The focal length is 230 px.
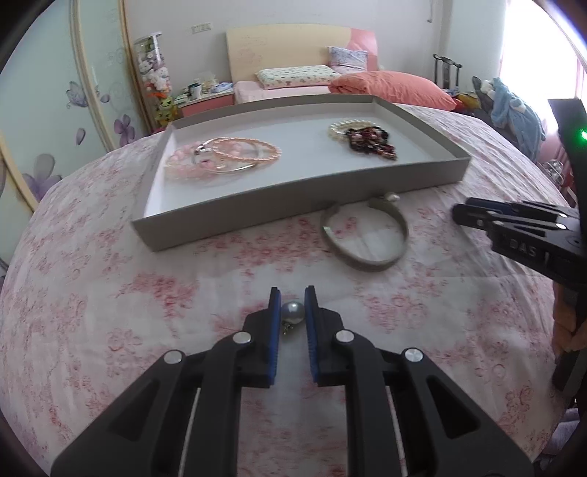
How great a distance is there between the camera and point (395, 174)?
0.535ft

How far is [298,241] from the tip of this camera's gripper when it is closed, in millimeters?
43

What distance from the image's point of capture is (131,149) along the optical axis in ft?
0.952

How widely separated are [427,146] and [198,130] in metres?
0.310

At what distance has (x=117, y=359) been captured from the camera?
0.098 metres

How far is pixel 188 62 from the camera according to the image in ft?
4.524

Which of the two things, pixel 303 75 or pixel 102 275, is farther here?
pixel 303 75

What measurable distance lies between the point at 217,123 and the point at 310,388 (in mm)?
317

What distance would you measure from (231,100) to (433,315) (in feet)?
6.324

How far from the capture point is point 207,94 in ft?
4.930

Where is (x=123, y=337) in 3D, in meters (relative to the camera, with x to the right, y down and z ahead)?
(-0.114, 0.066, 0.108)

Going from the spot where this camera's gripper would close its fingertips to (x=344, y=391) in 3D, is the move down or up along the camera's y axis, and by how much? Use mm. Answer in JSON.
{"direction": "down", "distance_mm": 43}

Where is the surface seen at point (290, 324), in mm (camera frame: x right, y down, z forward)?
(-1, 47, 118)

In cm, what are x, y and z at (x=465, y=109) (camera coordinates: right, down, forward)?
(168.8, -127.4, 143.7)

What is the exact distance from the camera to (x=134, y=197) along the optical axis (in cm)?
20.0

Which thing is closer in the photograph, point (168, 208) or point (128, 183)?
point (168, 208)

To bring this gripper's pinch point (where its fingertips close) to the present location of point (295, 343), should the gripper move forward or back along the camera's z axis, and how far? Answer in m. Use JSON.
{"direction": "back", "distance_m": 0.018}

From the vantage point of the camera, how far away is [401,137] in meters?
0.262

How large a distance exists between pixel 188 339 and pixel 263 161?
0.172 m

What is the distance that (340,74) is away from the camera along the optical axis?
1472mm

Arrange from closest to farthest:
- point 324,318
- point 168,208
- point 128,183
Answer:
point 324,318, point 168,208, point 128,183

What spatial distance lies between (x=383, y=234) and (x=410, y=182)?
0.062m

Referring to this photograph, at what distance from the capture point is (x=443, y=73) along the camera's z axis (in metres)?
1.545

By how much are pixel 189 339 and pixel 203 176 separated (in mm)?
156

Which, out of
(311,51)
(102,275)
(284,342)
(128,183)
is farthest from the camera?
(311,51)

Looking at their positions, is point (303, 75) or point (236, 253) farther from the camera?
point (303, 75)

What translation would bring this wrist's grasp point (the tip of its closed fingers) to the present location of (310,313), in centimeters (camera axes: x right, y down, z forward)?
(0.8, -0.4, -4.0)
